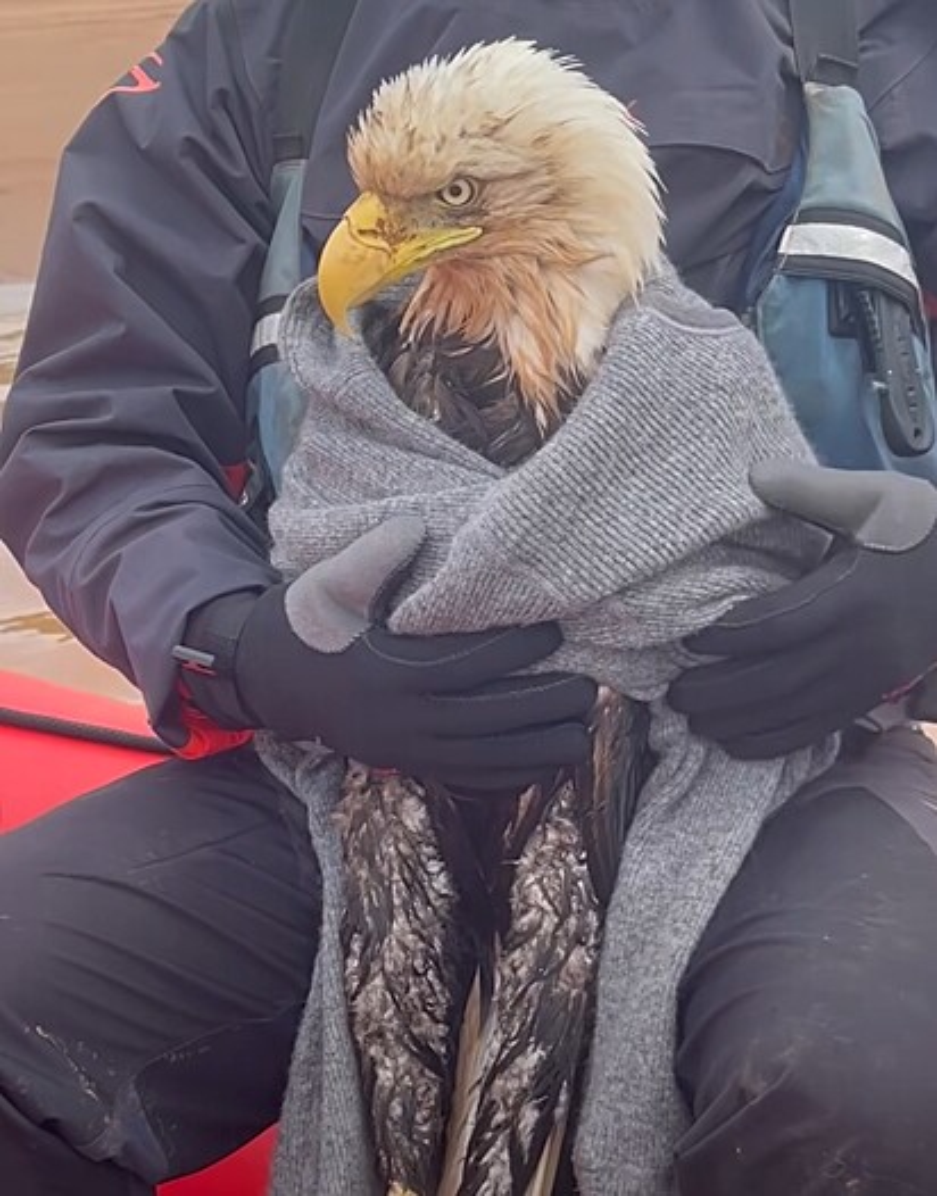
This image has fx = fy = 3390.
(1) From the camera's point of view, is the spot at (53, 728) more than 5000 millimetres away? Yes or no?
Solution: no
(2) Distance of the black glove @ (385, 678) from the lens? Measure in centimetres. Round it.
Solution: about 153 centimetres
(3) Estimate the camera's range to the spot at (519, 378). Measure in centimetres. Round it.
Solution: about 154 centimetres
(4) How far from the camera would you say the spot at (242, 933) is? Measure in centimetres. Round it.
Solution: about 158 centimetres
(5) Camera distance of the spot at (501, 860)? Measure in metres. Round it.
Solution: about 1.54 metres
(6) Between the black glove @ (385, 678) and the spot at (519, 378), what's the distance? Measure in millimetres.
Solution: about 149 millimetres
